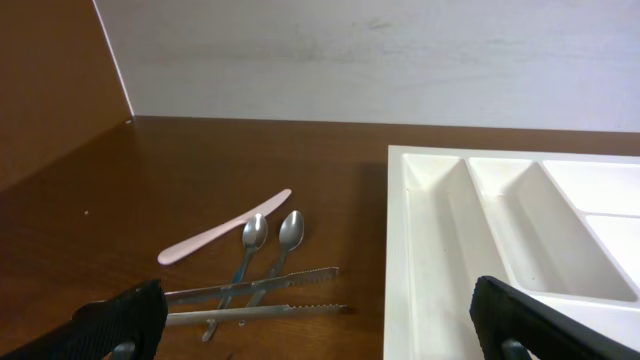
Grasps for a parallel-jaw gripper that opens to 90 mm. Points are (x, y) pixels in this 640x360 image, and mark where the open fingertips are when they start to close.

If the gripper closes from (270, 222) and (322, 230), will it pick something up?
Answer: Yes

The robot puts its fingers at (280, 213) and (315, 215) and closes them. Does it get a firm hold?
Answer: No

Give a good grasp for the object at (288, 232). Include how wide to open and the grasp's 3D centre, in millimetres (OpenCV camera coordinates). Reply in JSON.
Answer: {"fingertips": [[271, 228], [314, 234]], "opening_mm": 51, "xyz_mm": [-32, 56, 360]}

